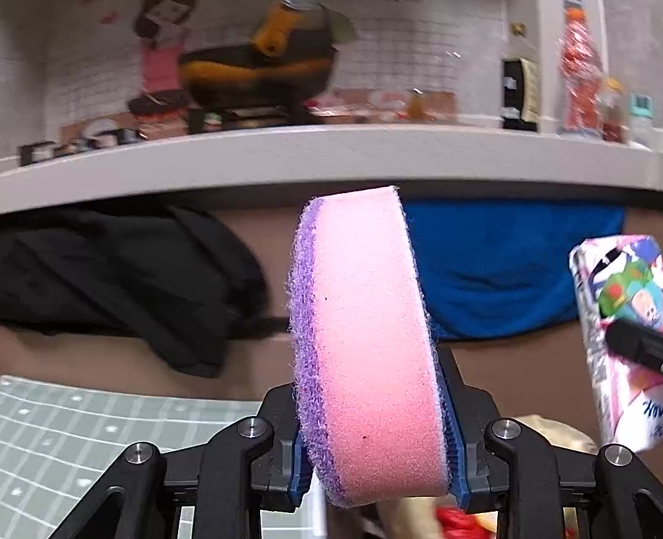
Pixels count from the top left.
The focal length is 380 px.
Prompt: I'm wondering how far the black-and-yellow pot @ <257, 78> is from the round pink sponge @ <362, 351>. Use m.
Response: ~0.569m

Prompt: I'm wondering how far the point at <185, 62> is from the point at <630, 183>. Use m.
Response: ~0.677m

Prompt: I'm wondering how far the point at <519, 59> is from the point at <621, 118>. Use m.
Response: ~0.244m

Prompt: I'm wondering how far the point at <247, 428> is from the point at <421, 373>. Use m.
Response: ~0.042m

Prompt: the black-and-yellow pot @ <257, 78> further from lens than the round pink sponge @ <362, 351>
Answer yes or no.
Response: Yes

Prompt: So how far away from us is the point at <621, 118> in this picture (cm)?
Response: ~54.9cm

